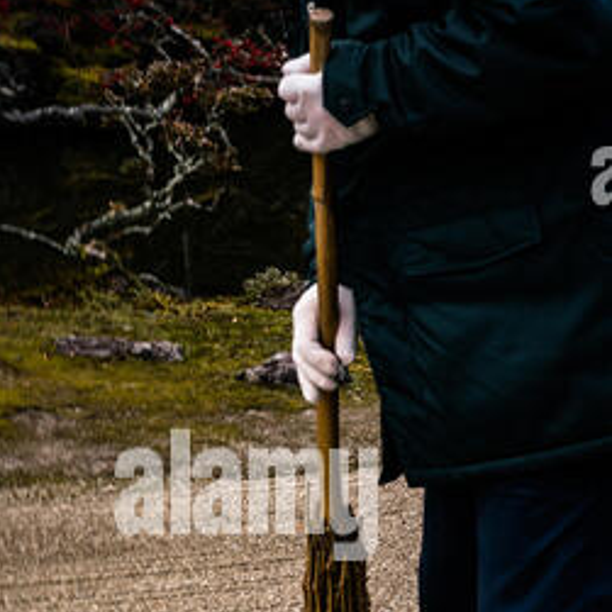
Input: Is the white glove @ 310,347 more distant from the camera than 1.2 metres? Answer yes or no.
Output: Yes.
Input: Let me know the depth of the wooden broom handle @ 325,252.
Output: 2.55 metres.
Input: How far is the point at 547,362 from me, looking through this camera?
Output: 2.27 metres.
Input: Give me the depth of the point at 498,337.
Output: 2.30 metres.
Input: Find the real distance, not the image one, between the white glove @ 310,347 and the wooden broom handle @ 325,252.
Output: 0.15 metres.
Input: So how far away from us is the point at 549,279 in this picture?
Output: 2.26 metres.
